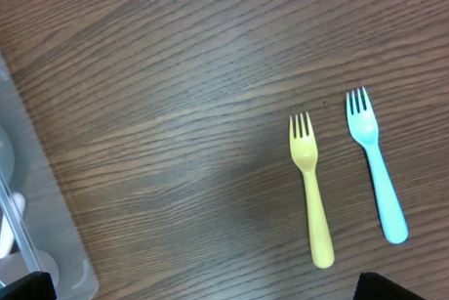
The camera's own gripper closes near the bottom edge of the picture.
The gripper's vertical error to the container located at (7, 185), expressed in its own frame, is 0.044 m down.
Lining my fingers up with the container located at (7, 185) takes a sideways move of 0.159 m left.
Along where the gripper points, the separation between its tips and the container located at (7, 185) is 0.159 m.
